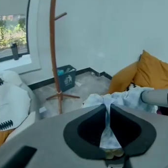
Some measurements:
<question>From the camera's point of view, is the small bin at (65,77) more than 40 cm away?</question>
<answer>Yes</answer>
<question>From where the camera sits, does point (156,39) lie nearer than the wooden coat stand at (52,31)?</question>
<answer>No</answer>
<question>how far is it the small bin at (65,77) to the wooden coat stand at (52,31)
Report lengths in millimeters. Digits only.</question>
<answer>567</answer>
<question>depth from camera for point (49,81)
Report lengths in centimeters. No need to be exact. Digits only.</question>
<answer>107</answer>
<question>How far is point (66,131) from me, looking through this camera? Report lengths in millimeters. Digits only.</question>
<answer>60</answer>
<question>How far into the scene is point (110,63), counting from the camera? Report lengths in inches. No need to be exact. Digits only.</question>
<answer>44</answer>
